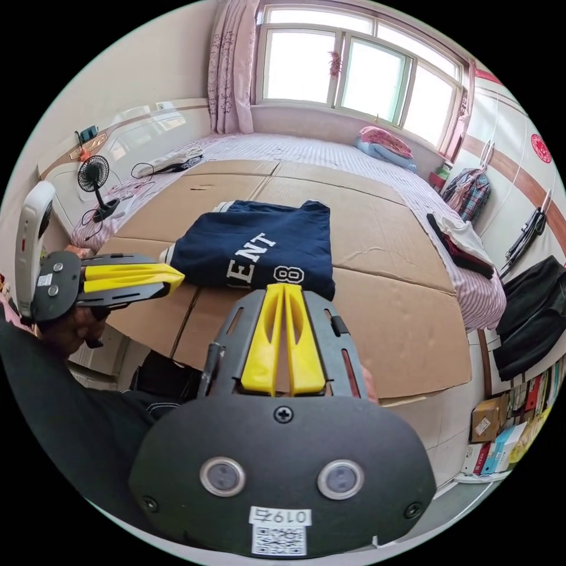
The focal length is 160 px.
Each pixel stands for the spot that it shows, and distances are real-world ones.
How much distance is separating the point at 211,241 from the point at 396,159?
1818 millimetres

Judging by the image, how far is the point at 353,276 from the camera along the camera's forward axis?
0.302 metres

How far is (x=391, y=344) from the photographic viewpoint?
0.233 metres

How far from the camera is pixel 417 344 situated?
236mm

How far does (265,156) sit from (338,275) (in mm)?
899

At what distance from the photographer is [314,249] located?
0.278 meters

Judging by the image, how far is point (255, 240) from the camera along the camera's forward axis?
0.272 m

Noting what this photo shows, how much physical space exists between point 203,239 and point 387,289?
1.198 ft

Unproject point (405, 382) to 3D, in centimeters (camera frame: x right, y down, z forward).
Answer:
(19.9, 15.4, 19.6)

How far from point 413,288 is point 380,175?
0.901m

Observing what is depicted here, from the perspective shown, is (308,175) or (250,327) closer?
(250,327)

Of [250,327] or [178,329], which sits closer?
[250,327]

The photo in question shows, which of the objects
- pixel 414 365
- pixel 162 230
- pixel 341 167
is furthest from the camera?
pixel 341 167

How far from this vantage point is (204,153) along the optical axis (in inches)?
33.51

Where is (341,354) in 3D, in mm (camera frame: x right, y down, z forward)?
(27, 31, 70)

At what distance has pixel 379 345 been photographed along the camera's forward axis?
0.232 meters

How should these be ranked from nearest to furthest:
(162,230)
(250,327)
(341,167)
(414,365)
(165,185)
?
(250,327), (414,365), (162,230), (165,185), (341,167)

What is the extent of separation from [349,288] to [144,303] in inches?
15.09

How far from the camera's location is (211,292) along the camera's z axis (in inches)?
10.43

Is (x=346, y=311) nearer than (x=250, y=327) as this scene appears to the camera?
No

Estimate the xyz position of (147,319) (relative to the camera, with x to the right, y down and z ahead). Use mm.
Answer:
(-239, 56, 229)

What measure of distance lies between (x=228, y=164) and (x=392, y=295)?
2.792ft

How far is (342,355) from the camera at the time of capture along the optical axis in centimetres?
7.2
